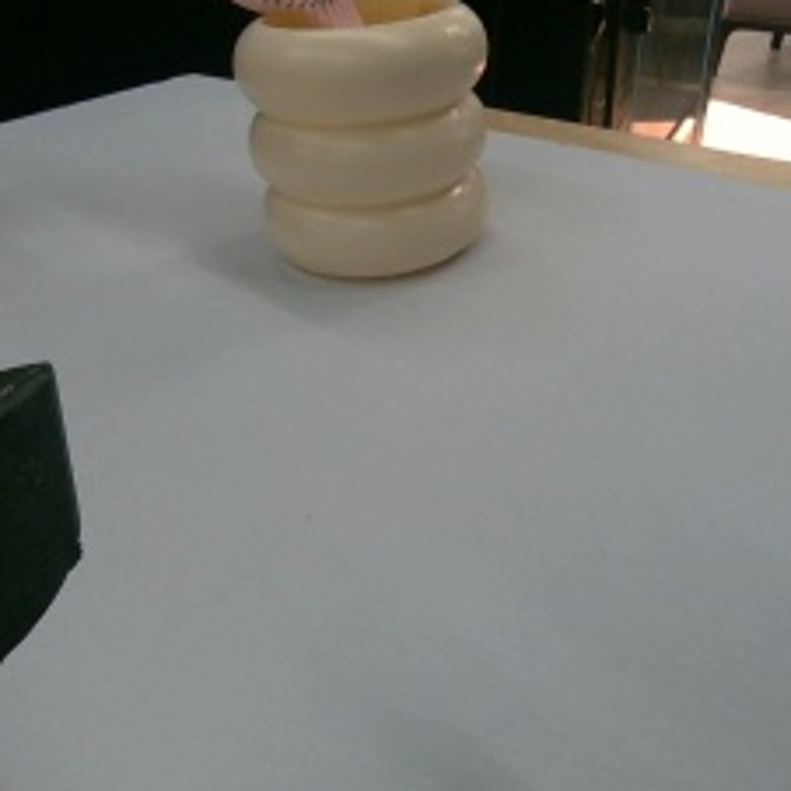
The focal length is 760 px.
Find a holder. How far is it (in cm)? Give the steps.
Location: (365, 131)
Endpoints: (250, 136), (484, 136)
Size in pixels = 484 - 250 = 234 px
True size: about 9.7 cm
Depth = focal length * true size / size in pixels = 760 * 9.7 / 234 = 31.5 cm
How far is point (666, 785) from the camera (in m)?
0.145
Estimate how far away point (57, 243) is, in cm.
38.9
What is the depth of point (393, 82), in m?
0.278
